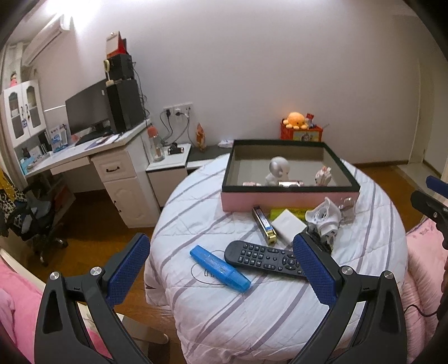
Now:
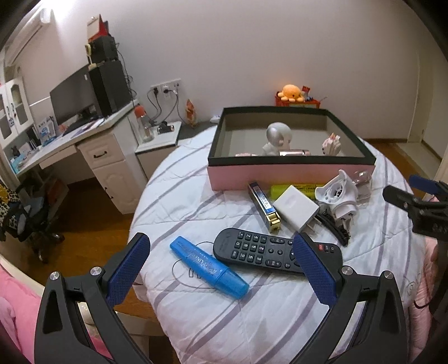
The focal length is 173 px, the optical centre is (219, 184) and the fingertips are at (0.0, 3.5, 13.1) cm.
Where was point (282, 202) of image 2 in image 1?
[278, 222]
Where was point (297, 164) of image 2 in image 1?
[292, 193]
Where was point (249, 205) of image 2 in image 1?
[253, 224]
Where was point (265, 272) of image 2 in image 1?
[263, 274]
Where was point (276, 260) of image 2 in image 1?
[271, 264]
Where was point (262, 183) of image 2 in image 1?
[263, 207]
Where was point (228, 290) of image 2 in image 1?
[234, 285]
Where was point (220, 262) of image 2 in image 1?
[229, 265]
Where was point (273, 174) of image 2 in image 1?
[272, 200]
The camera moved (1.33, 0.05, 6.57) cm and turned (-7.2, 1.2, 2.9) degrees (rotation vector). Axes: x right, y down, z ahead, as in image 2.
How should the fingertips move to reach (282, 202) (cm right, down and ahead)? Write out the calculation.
Same point in image 1: (278, 222)
Lens distortion: small
With the camera's turn undone = (278, 222) rotated by (7.2, -1.2, -2.9) degrees = (274, 197)
Shift in x = 274 - 282 = -8 px, too small to triangulate
Estimated depth: about 20.9 cm
Right of the camera: about 8.0 cm
Down from the camera: about 2.4 cm
Offset = (right, down, depth) - fingertips = (8.0, 2.4, 20.9) - (0.0, 3.5, 13.1) = (8.0, -1.1, 7.8) cm
Is that point where the fingertips would close? no
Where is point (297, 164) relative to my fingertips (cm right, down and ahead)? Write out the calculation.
Same point in image 1: (292, 193)
Lens distortion: small
With the camera's turn undone = (292, 193) rotated by (7.2, -1.2, -2.9) degrees = (288, 168)
Shift in x = 288 - 297 = -9 px, too small to triangulate
Estimated depth: about 22.7 cm
Right of the camera: about 11.1 cm
Down from the camera: about -2.8 cm
Offset = (right, down, depth) - fingertips = (11.1, -2.8, 22.7) - (0.0, 3.5, 13.1) = (11.1, -6.3, 9.6) cm
Is that point where the fingertips would close? no
